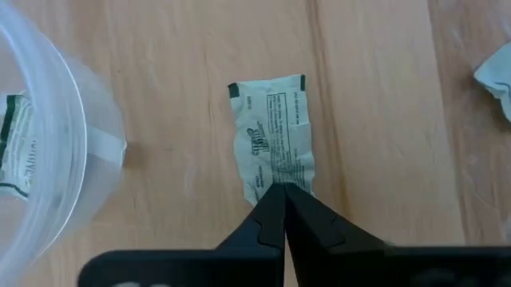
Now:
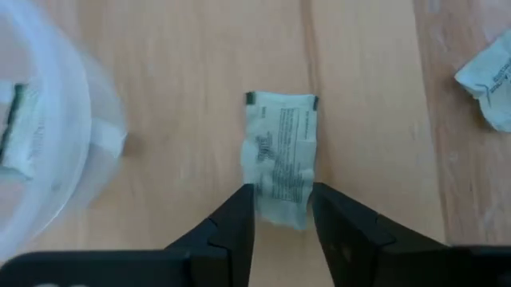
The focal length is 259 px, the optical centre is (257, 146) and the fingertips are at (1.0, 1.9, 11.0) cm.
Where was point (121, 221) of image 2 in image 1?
[127, 233]
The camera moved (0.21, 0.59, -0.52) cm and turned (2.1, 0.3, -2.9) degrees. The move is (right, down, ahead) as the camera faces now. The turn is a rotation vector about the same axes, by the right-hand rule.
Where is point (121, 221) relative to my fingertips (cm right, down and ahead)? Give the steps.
Match in image 1: (127, 233)
Lens distortion: small
Corrected for the turn = (127, 233) rotated by (-2.1, -0.3, 2.9) degrees = (119, 237)
Disparity in y = 237 − 221 = 16 px
Pixels from centre = 237 − 146 = 91 px
Depth = (focal length × move down − pixels from centre × move ahead) / disparity = (259 × 0.59 − 91 × (-0.52)) / 16 = (152.81 − (-47.32)) / 16 = 200.13 / 16 = 12.5 cm
Right of the camera = (x − centre x) × depth / focal length = (121 − 257) × 12.5 / 259 = -6.6 cm
Down from the camera = (y − centre y) × depth / focal length = (221 − 146) × 12.5 / 259 = 3.6 cm
From the fingertips = (right, down, depth) − fingertips = (-6.6, 3.6, 12.5) − (1.0, 1.9, 11.0) = (-7.6, 1.7, 1.5) cm
Between the fingers? no
